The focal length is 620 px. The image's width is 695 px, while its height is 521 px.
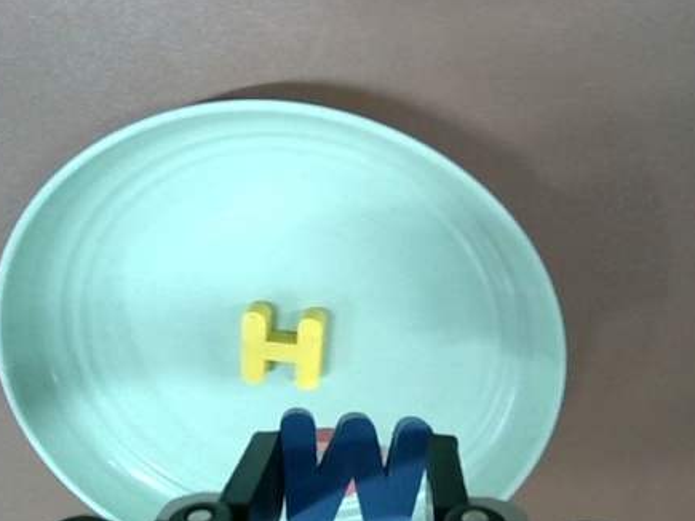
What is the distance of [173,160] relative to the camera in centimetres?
20.6

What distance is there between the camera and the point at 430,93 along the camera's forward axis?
0.658 feet

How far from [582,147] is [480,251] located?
0.049 m

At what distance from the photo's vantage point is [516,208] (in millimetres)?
215

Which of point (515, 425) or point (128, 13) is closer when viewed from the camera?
point (128, 13)

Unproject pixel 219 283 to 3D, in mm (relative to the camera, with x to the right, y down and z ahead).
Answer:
(-46, 8, 231)

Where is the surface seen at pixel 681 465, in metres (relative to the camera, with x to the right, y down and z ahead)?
(0.145, 0.089, 0.259)

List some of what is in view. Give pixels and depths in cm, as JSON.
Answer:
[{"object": "mint green plate", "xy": [99, 264], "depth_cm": 22.8}]

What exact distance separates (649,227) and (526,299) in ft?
0.176

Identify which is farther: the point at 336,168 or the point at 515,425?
the point at 515,425

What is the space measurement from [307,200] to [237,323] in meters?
0.058

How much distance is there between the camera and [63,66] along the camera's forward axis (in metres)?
0.206

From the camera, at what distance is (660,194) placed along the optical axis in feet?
0.685

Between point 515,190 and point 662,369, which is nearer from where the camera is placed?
point 515,190

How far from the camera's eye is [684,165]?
204 mm

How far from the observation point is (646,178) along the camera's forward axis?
20.7 cm

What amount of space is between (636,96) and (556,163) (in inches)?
1.30

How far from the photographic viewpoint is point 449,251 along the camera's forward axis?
21.5 centimetres
